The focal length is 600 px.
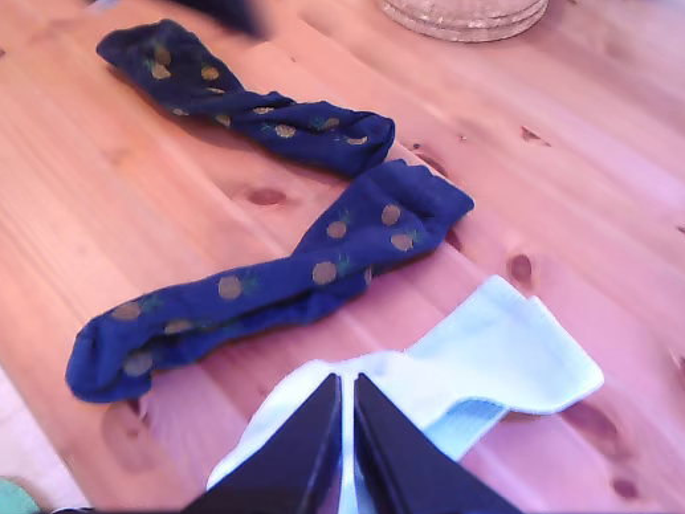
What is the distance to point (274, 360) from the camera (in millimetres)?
364

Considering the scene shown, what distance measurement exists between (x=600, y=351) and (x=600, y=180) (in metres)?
0.153

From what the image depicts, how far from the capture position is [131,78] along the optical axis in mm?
510

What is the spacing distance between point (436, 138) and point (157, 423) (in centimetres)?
30.3

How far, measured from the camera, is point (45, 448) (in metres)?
0.325

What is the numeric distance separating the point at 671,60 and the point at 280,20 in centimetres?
36.8

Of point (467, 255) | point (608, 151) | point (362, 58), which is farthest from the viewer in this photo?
point (362, 58)

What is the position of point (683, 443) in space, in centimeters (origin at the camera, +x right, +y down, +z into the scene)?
(19.7, 10.8, 34.8)

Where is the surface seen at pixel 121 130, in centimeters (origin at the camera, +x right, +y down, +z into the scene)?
(-17.4, -10.0, 47.4)

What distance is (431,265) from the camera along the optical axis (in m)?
0.413

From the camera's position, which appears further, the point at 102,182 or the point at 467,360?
the point at 102,182

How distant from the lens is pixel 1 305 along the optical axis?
376 millimetres

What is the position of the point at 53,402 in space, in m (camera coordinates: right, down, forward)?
(-0.165, 0.083, 0.341)

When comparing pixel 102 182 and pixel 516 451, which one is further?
pixel 102 182

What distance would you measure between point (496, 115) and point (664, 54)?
198mm

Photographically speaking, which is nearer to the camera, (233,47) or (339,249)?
(339,249)

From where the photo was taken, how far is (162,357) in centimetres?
34.5

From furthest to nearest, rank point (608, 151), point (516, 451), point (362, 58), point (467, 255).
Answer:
point (362, 58)
point (608, 151)
point (467, 255)
point (516, 451)

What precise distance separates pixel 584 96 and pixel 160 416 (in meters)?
0.435

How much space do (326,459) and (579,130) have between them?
0.474m

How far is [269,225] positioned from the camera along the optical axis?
0.425 meters

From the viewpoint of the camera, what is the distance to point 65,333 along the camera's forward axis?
14.47 inches

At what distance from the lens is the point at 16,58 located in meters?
0.519
